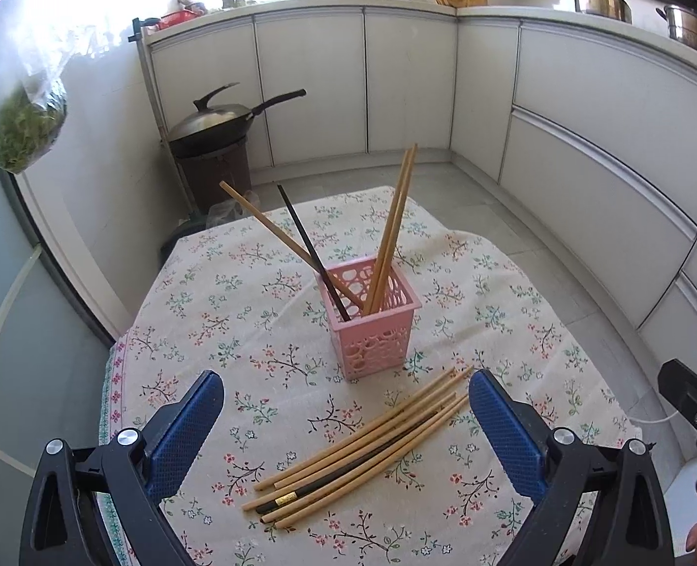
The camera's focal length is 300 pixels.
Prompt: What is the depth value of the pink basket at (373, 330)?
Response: About 25.7cm.

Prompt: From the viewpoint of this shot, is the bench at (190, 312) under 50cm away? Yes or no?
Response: Yes.

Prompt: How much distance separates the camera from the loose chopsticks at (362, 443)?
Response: About 25.5cm.

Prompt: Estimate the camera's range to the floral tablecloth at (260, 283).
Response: About 41.1cm.

